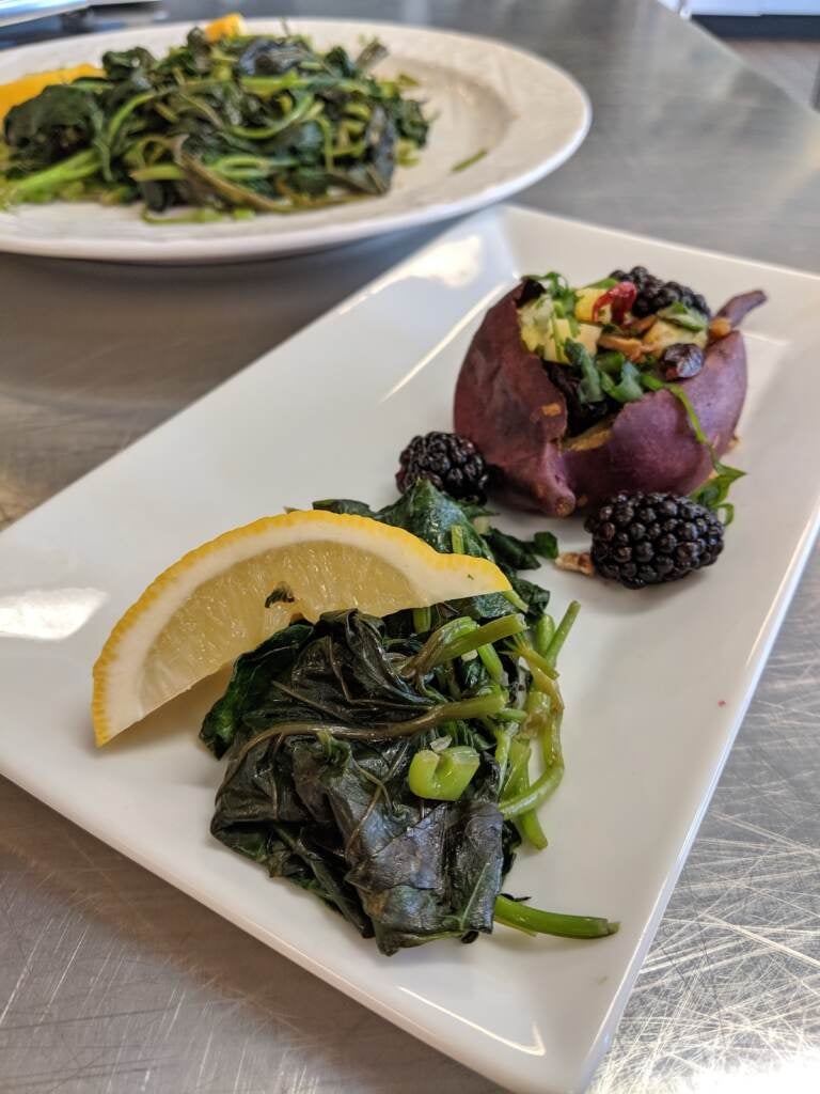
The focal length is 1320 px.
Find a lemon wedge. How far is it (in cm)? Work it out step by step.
Location: (239, 595)
Edges: (95, 665), (483, 559)
Span in pixels = √((483 - 95)² + (665 - 559)²) = 402 px
Physical span ≈ 7.1 cm
Depth = focal length × physical span / span in pixels = 1320 × 7.1 / 402 = 23.3 cm
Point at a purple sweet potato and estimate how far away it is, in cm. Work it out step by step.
Location: (601, 451)
Edges: (455, 420), (737, 420)
Span in pixels = 737 - 455 = 282 px
Physical span ≈ 6.4 cm
Depth = focal length × physical span / span in pixels = 1320 × 6.4 / 282 = 30.0 cm
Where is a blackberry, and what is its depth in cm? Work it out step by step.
Location: (652, 538)
Edges: (593, 541), (722, 535)
Span in pixels = √((722 - 593)² + (541 - 535)²) = 129 px
Physical span ≈ 2.7 cm
Depth = focal length × physical span / span in pixels = 1320 × 2.7 / 129 = 27.6 cm
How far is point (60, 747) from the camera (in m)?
0.23
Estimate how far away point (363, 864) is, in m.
0.21
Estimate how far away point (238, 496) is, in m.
0.29
